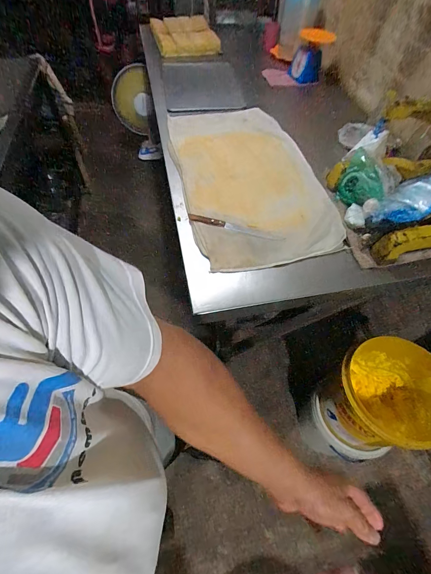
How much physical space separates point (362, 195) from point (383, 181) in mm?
61

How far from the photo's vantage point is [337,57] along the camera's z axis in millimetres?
1455

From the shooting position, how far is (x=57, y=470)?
0.171 m

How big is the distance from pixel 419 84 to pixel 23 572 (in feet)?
5.770

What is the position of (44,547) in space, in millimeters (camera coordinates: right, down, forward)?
(-102, 156, 168)

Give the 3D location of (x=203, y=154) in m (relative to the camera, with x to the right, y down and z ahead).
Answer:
(-0.044, -0.490, 1.071)

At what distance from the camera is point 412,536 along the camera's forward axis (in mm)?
1062

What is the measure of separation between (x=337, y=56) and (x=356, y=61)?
0.328 feet

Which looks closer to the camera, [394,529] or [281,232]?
[281,232]

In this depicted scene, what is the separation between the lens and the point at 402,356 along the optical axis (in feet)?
2.919

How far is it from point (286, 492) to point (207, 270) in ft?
1.644

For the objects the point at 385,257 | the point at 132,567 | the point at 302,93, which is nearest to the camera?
the point at 132,567

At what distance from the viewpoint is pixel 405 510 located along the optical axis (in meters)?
1.127

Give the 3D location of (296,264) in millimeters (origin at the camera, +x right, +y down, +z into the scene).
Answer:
(210, -59, 747)

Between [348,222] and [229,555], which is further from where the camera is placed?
[348,222]

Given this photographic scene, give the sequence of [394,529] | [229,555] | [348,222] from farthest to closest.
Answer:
[394,529]
[348,222]
[229,555]

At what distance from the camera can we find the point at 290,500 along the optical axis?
0.351 meters

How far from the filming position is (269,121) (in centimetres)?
115.3

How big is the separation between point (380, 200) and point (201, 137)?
2.294 feet

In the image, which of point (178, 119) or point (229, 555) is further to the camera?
point (178, 119)

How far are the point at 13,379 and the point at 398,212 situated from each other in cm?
88.1

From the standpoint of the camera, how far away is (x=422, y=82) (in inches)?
47.82

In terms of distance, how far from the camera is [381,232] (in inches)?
30.40
